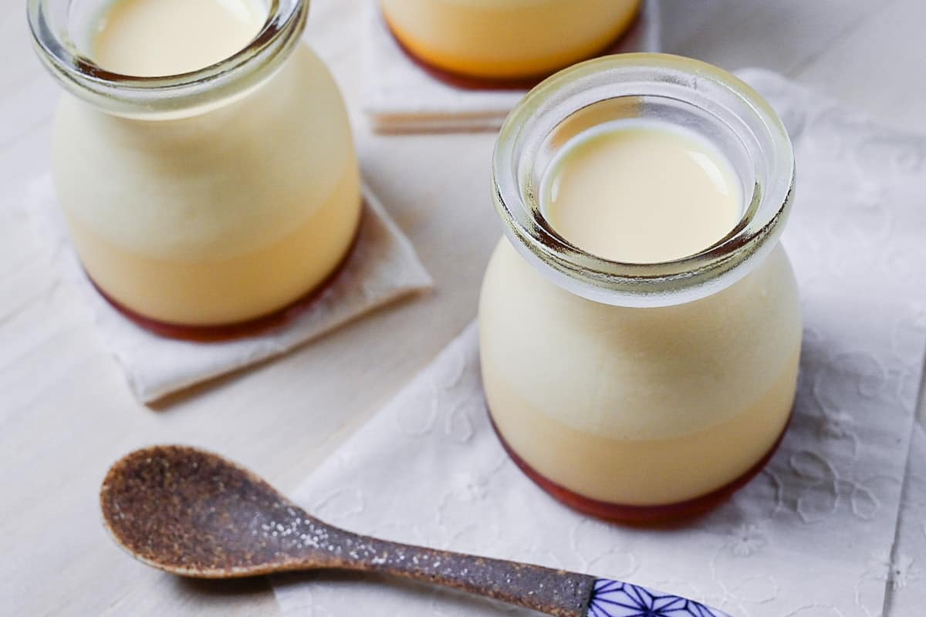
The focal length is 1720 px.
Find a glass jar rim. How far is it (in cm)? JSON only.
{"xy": [640, 274], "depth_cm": 30.6}
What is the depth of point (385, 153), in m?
0.44
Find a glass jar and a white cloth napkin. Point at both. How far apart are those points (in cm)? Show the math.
Glass jar: at (642, 328), depth ≈ 32.7 cm
White cloth napkin: at (205, 362), depth ≈ 39.6 cm
Gap across the image ≈ 9.4 cm
Depth gap = 39.6 - 32.7 = 6.9 cm
Distance = sqrt(gap across the image^2 + depth gap^2) = sqrt(9.4^2 + 6.9^2) = 11.7 cm
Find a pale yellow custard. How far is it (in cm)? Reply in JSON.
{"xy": [640, 359], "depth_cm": 32.9}
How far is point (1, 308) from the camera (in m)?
0.41
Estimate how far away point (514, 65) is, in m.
0.43
